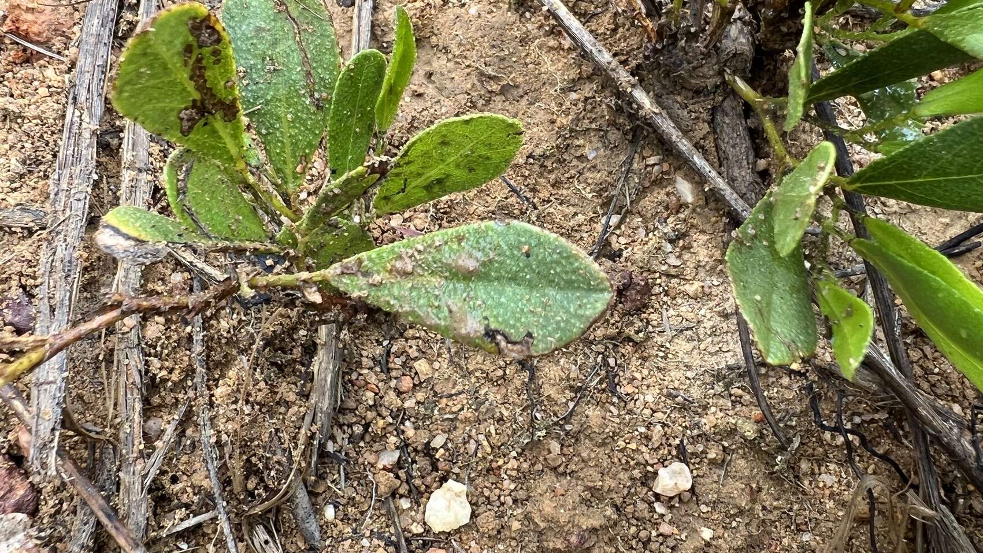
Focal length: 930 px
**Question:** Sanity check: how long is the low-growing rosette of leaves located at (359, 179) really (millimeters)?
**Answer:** 81

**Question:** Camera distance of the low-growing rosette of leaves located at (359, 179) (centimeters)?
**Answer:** 14.2

